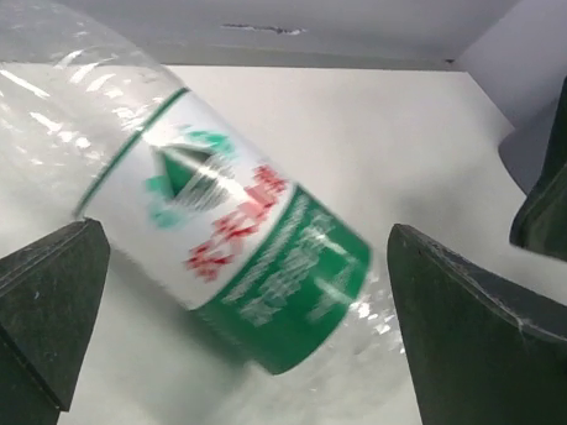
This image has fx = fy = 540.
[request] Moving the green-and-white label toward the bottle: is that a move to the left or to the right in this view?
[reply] left
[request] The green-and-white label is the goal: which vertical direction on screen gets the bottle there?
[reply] down
